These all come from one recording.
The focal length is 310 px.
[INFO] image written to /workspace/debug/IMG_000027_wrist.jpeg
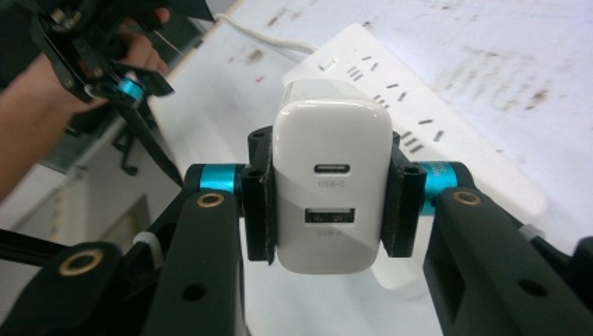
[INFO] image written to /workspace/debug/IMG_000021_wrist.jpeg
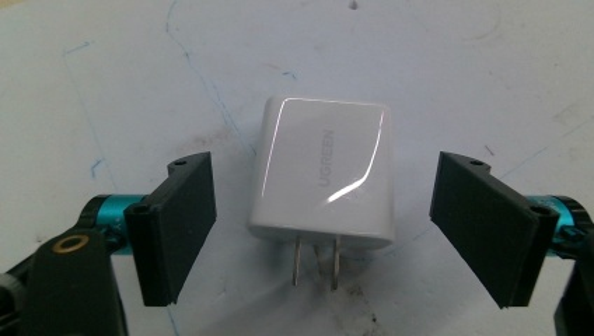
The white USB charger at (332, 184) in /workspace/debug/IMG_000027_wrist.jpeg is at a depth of nine centimetres.
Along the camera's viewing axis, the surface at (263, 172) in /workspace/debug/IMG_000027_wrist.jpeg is eight centimetres out.
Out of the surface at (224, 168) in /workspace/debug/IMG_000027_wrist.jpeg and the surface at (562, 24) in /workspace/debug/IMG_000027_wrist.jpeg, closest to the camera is the surface at (224, 168) in /workspace/debug/IMG_000027_wrist.jpeg.
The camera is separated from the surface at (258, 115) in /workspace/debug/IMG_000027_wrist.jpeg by thirty-three centimetres.
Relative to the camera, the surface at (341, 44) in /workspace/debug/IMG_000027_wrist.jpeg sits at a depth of twenty-seven centimetres.
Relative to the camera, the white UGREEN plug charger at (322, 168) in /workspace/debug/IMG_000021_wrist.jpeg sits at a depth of ten centimetres.
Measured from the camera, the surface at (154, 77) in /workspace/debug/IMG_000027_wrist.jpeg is twenty-one centimetres away.
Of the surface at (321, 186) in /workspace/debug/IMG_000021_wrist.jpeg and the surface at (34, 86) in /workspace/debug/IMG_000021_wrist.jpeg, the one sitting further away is the surface at (34, 86) in /workspace/debug/IMG_000021_wrist.jpeg.
